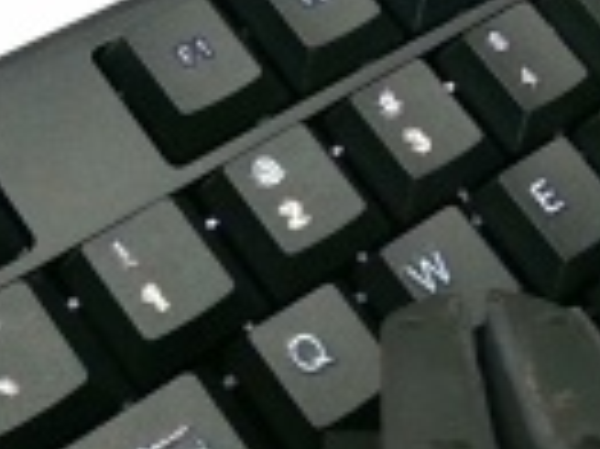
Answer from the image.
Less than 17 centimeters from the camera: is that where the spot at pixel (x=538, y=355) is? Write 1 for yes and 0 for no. 1
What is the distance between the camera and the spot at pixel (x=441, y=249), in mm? approximately 120 millimeters
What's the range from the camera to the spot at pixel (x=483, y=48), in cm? approximately 13.3 centimeters
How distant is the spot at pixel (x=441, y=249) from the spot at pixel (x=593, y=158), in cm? approximately 2.9 centimeters
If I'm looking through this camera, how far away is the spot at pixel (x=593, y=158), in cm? approximately 13.3 centimeters
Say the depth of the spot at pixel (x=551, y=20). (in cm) approximately 14.2 centimeters
